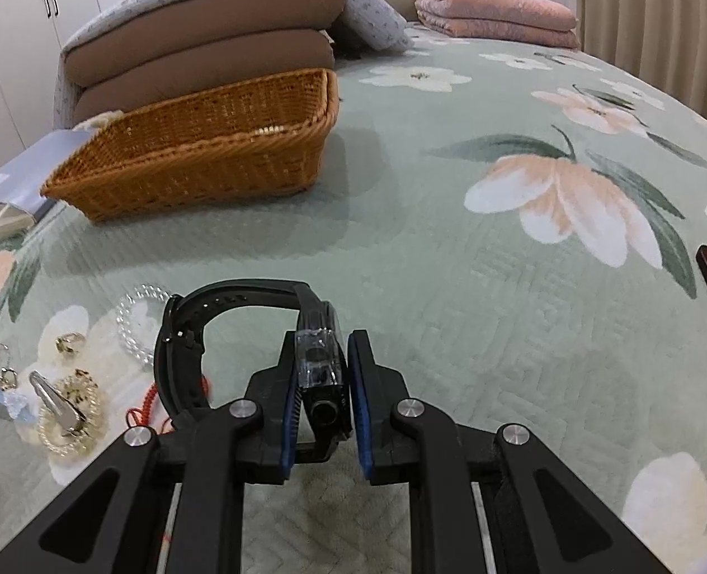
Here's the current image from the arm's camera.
How far into the scene is the wicker basket near (202, 153), counting from the camera?
(A) 206 mm (B) 104 mm (C) 53 mm (D) 27 mm
A

Is it more than 70 mm from the camera to the spot at (590, 328)?
(A) No (B) Yes
B

How far is the spot at (149, 113) from where the picture was taken?
(A) 644 mm (B) 1249 mm (C) 332 mm (D) 171 mm
C

What's the range from the camera to the spot at (397, 459)?
(A) 70 mm (B) 48 mm
A

Judging from the image, how far is the black watch near (196, 337) from the wicker basket near (202, 153)?
(A) 498 mm (B) 147 mm (C) 80 mm (D) 271 mm
B

What's the distance to the black watch near (196, 337) from the camera position?
(A) 118 mm (B) 167 mm (C) 237 mm (D) 336 mm
A

quick q: the spot at (241, 345) farther from cam than the spot at (431, 214)?
(A) No (B) Yes
A

Tell me the distance between the camera and the spot at (298, 140).
(A) 53 mm (B) 205 mm (C) 105 mm (D) 402 mm
B

